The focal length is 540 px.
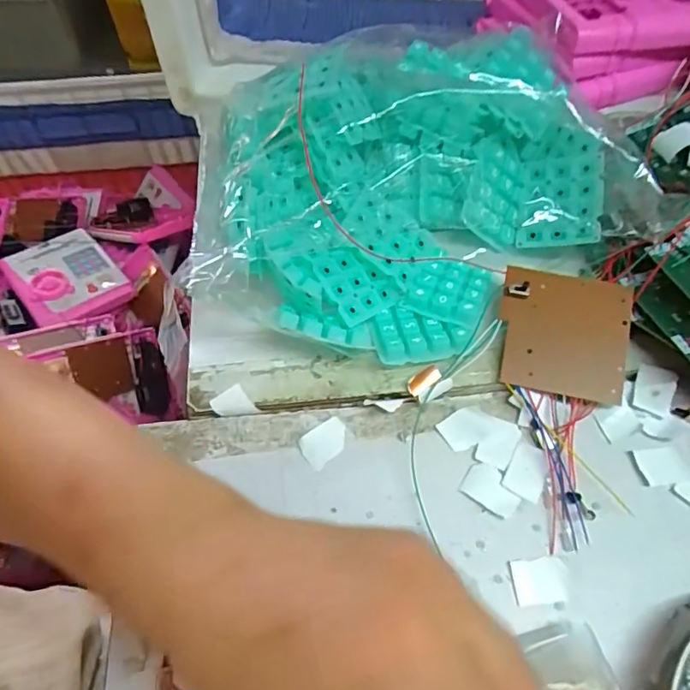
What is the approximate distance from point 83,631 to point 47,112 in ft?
2.865

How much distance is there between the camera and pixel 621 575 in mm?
273

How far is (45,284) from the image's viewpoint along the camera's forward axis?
729 millimetres

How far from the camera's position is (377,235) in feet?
1.136

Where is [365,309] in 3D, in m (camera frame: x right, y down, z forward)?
(0.012, -0.021, 0.324)

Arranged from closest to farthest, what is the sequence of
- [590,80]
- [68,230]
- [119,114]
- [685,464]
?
[685,464]
[590,80]
[68,230]
[119,114]

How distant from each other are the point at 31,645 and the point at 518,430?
1.062 feet

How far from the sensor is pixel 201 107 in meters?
0.444

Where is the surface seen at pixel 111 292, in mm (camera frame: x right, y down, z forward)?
(-324, -73, 754)

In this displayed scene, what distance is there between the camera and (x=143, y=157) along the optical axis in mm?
1001

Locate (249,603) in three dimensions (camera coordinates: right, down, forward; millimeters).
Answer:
(-28, 75, 158)

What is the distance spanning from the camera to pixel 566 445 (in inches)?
11.90

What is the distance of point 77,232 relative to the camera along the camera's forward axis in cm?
82.1

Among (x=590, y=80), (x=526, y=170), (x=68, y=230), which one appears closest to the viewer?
(x=526, y=170)

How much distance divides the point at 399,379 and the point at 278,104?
0.583ft

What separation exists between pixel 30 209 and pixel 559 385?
888 mm

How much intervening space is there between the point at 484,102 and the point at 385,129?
63mm

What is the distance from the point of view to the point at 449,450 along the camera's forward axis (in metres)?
0.305

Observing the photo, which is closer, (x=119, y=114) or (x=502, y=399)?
(x=502, y=399)

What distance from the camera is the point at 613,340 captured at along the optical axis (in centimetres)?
31.4

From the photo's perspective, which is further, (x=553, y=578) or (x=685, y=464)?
(x=685, y=464)

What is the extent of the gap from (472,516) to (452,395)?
0.070 metres
